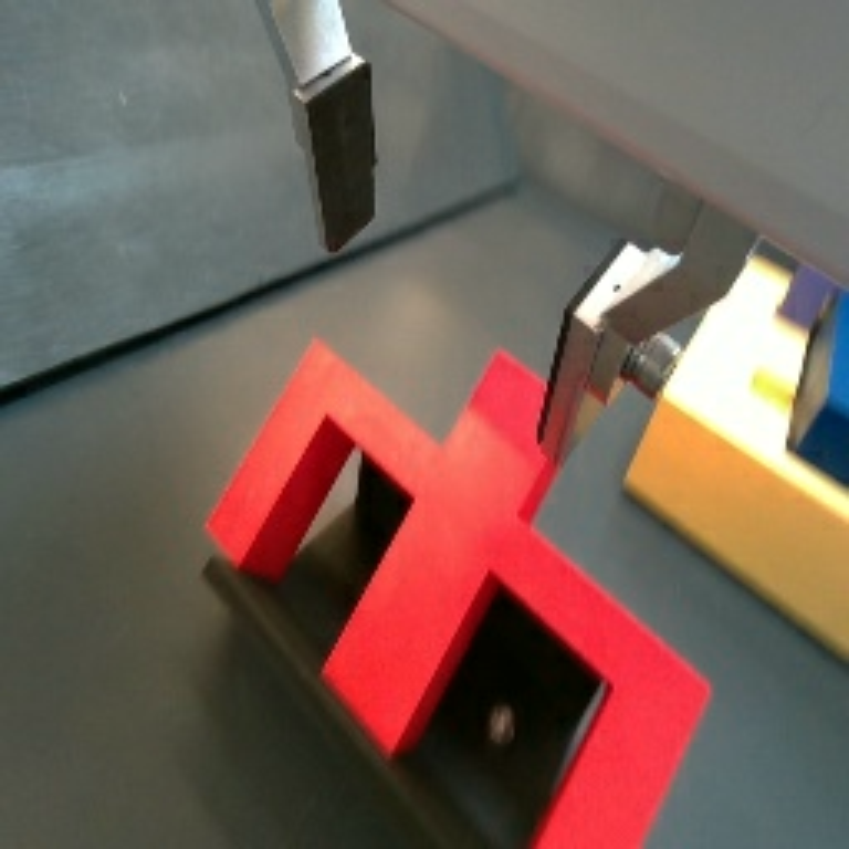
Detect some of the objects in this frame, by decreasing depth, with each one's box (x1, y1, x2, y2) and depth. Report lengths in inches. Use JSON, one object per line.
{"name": "purple block", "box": [779, 265, 839, 328], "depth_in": 13.4}
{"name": "yellow box", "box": [627, 259, 849, 660], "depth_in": 10.2}
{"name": "blue block", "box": [789, 292, 849, 484], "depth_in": 9.4}
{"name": "red trident-shaped block", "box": [209, 342, 710, 849], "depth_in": 6.5}

